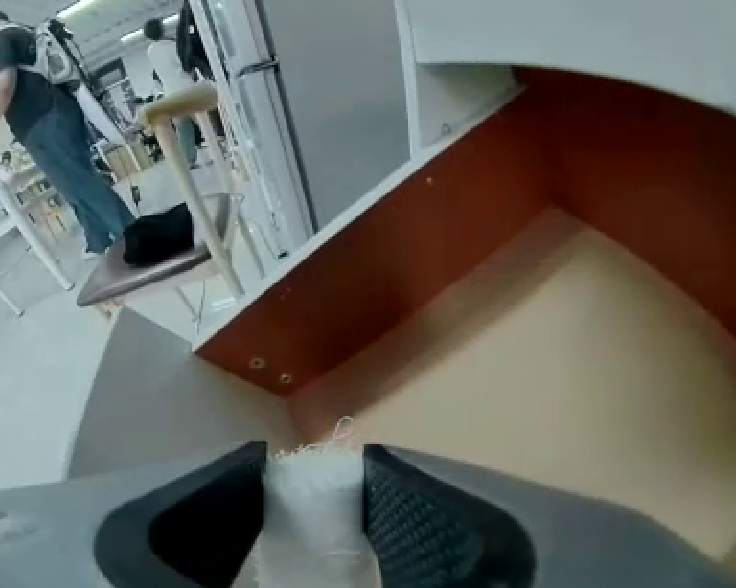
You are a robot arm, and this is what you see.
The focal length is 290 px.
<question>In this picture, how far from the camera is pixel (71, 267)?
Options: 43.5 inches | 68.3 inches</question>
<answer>68.3 inches</answer>
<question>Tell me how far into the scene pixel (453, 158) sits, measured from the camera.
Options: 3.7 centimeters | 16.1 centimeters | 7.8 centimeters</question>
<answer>16.1 centimeters</answer>
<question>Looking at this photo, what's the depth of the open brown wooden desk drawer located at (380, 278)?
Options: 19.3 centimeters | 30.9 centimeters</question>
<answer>19.3 centimeters</answer>
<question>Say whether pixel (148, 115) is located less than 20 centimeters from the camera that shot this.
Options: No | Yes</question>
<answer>No</answer>
